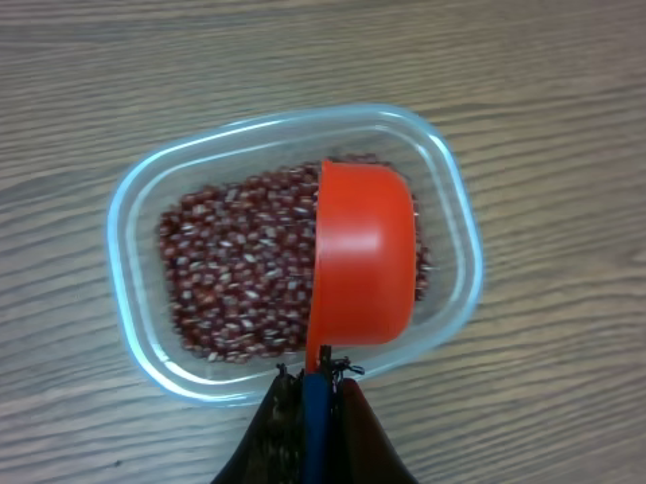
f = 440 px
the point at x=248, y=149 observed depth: 198 mm
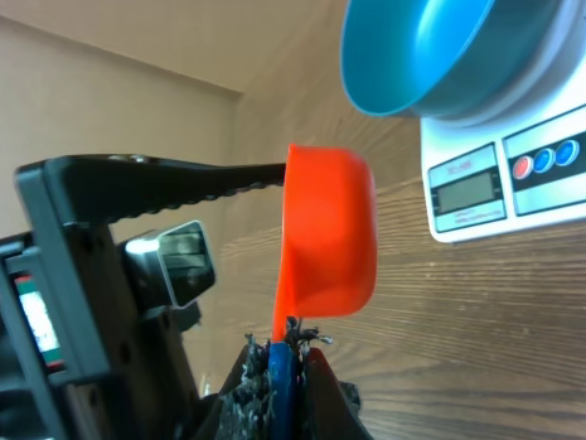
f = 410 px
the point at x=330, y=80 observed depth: 582 mm
